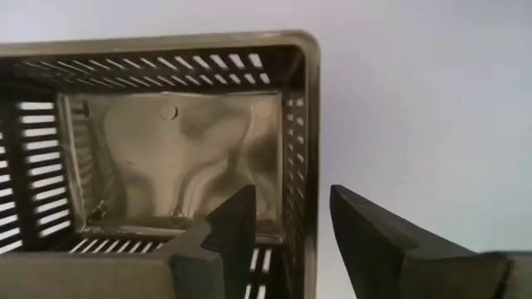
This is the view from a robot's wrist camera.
Q1. For the fingertips to meet the basket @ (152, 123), what sideways, vertical and forward/back shift is required (mm)?
A1. Approximately 77 mm left, 18 mm up and 55 mm forward.

